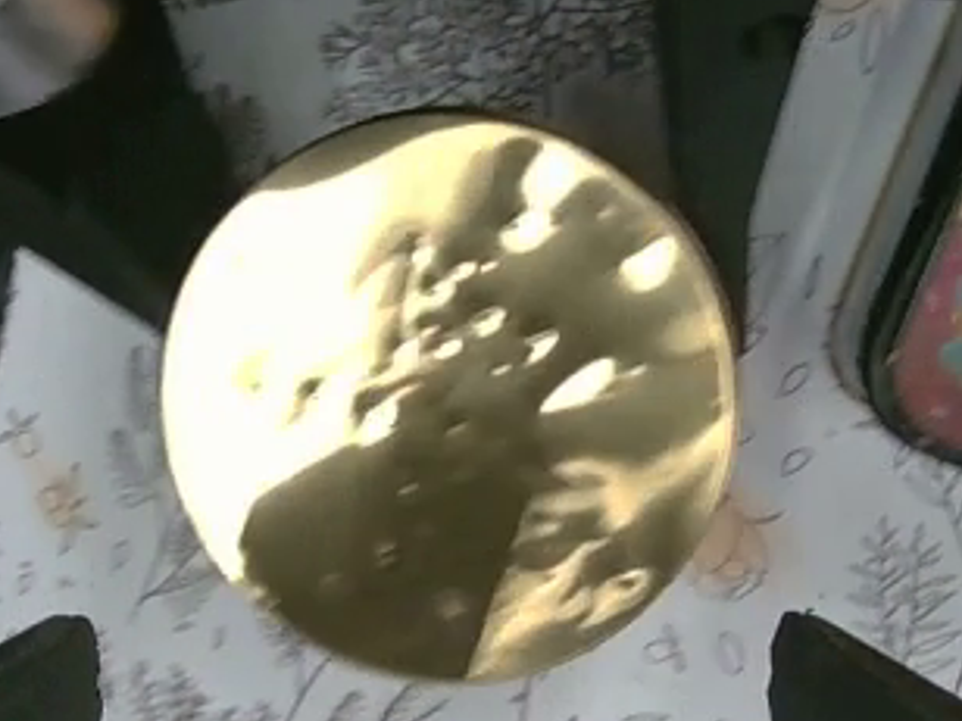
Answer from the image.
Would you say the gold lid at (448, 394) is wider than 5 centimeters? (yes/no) Yes
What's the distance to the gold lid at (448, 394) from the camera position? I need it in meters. Its depth is about 0.17 meters.
